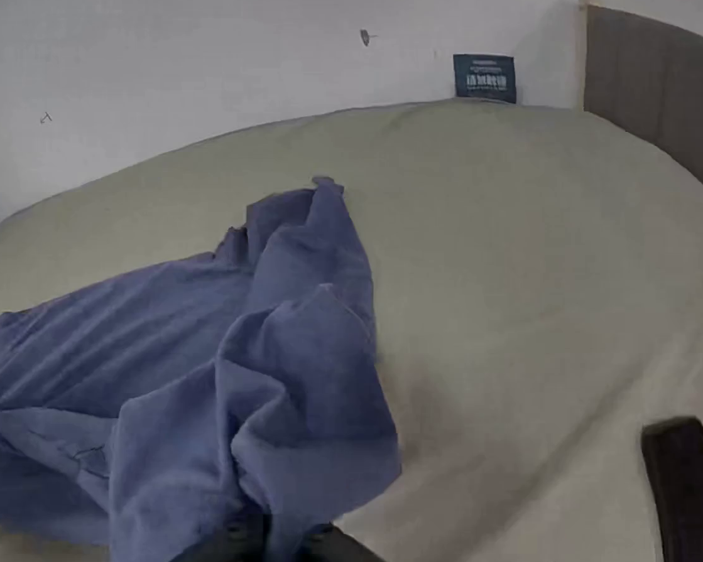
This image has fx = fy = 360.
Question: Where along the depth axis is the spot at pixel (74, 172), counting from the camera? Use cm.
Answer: Around 91.2 cm

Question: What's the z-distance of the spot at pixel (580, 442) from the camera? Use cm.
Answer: Around 20.4 cm

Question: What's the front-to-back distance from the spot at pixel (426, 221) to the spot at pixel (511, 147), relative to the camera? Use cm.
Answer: Around 15.1 cm

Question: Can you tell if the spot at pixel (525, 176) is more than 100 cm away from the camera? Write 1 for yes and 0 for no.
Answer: 0

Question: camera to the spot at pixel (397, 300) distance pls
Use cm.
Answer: Around 32.1 cm

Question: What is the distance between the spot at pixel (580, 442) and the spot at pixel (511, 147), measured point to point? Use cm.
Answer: Around 50.0 cm

